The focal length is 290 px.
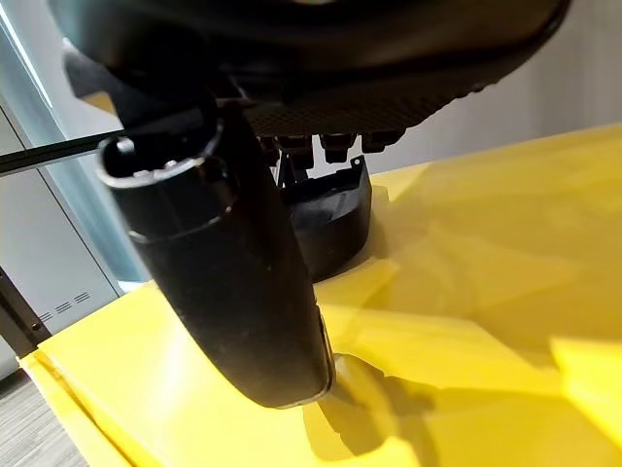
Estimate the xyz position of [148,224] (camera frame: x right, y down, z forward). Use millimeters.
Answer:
(-28, -3, 51)

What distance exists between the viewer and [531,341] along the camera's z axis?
127 mm

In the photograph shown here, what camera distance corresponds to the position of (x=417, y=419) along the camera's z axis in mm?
112

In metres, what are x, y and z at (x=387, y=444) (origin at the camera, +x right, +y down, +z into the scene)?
(0.028, 0.074, 0.108)

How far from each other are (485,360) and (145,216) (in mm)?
139

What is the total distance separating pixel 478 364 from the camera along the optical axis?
0.124m

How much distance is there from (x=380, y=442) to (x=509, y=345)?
70mm

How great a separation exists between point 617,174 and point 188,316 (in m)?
0.316

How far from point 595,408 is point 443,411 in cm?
4.7

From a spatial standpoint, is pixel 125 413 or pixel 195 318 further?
pixel 125 413

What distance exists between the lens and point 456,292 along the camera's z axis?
0.548 ft

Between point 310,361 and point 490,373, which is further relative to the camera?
point 490,373

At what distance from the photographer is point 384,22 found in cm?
4.4

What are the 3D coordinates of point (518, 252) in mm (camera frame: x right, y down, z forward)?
(128, 6, 180)

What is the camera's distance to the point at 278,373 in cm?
7.5

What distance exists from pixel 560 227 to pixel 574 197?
0.046 m

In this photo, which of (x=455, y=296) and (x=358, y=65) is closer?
(x=358, y=65)

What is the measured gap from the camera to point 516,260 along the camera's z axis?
0.570ft

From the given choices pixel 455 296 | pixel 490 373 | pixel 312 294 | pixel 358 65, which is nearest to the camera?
pixel 358 65

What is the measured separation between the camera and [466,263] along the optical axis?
0.610ft

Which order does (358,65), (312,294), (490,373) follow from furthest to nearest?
1. (490,373)
2. (312,294)
3. (358,65)

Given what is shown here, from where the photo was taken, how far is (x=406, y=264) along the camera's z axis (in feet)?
0.674

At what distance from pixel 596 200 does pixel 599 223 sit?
0.034 meters
